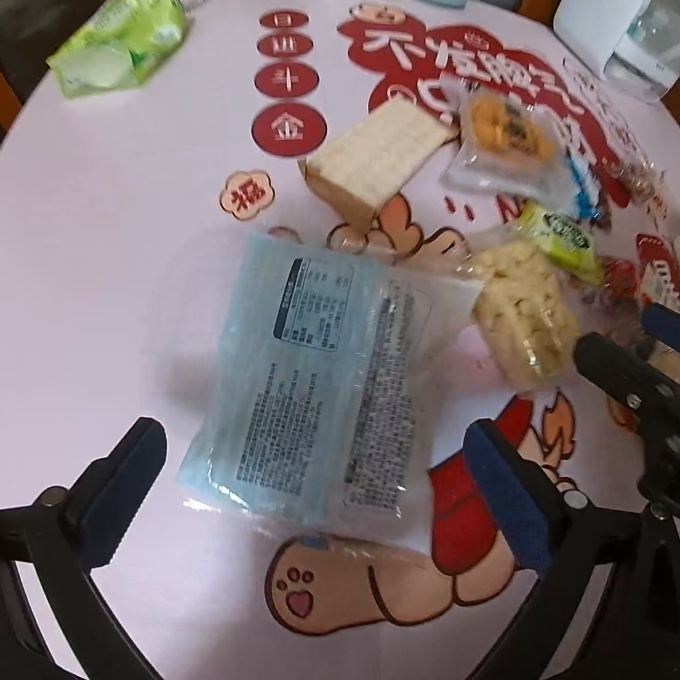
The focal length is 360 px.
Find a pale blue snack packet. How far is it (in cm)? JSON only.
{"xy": [314, 436], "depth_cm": 15.1}
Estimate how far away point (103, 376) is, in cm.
18.2
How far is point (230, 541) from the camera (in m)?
0.16
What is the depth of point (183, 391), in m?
0.18
